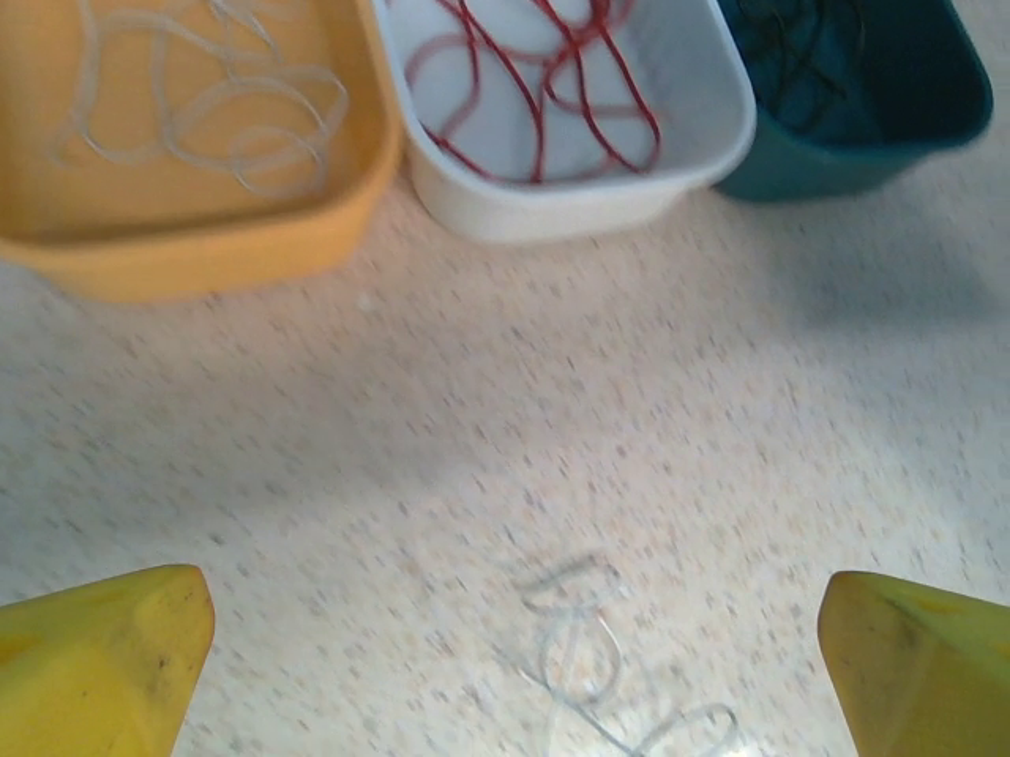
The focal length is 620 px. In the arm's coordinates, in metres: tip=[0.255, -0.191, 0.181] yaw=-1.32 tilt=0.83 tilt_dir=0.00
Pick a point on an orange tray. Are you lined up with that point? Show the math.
Orange tray: pixel (68, 208)
Where the gripper would land if it went straight down: (405, 592)
Error right in the image ≈ -0.153 m
Error up in the image ≈ 0.152 m
Image right, in the arm's axes = (cos(yaw), sin(yaw)) = (cos(-1.32), sin(-1.32)) = (0.248, -0.969)
Image up, in the arm's axes = (-sin(yaw), cos(yaw)) = (0.969, 0.248)
Move = error right × image right + error up × image up = -0.153 × (0.248, -0.969) + 0.152 × (0.969, 0.248) = (0.109, 0.186) m
Target = tip + move = (0.255, -0.191) + (0.109, 0.186) = (0.364, -0.005) m
Length of the move = √(0.109² + 0.186²) = 0.216 m
Lined up (within 0.02 m)? 0.216 ≥ 0.02, so no
